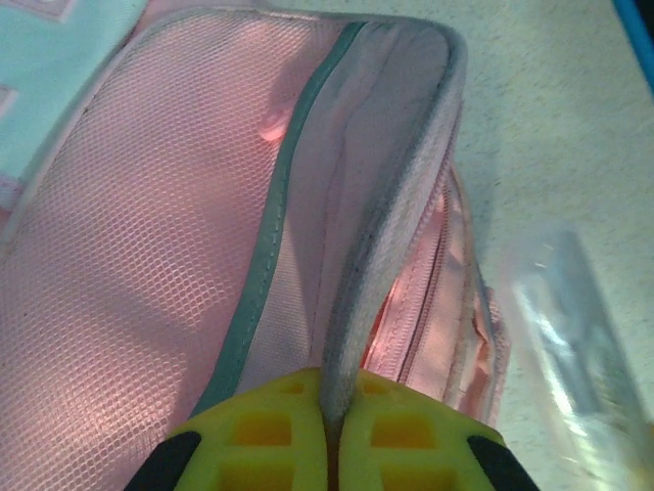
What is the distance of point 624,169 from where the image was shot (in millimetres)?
452

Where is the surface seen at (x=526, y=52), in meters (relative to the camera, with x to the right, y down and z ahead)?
(0.225, -0.216, 0.444)

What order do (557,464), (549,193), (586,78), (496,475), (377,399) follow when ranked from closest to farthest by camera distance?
1. (496,475)
2. (377,399)
3. (557,464)
4. (549,193)
5. (586,78)

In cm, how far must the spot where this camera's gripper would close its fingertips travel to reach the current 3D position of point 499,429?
27.8

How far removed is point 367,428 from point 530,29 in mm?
534

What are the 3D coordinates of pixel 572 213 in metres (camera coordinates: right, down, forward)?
(0.251, -0.032, 0.402)

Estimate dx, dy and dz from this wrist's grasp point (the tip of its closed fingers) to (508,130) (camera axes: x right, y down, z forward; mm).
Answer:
(181, -149, 305)

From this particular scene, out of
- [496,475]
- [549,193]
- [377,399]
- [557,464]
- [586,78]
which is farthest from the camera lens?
[586,78]

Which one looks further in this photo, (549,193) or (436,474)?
(549,193)

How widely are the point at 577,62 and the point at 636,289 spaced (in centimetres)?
27.4

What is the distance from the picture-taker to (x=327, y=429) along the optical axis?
0.067 metres

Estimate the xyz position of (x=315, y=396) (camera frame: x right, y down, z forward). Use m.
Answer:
(-0.002, 0.029, 0.075)

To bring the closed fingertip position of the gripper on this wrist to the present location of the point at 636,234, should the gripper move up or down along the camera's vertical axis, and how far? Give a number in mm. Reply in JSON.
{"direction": "up", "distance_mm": 45}

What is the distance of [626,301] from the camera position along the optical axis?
0.399 metres

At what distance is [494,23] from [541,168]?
175 mm

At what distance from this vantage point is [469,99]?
38.9 cm

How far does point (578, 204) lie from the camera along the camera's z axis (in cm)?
40.9

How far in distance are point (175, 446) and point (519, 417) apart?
0.334 meters

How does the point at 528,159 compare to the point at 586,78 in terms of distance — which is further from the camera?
the point at 586,78

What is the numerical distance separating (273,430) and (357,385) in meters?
0.018

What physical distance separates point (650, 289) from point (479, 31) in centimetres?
32.9

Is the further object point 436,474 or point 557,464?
point 557,464

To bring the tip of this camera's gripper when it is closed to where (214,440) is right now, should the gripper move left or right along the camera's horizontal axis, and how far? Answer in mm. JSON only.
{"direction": "left", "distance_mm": 19}

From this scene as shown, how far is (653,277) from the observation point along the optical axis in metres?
0.422

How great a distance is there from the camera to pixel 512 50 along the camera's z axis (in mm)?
435

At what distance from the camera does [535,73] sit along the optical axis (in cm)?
43.9

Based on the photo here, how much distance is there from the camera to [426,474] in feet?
0.191
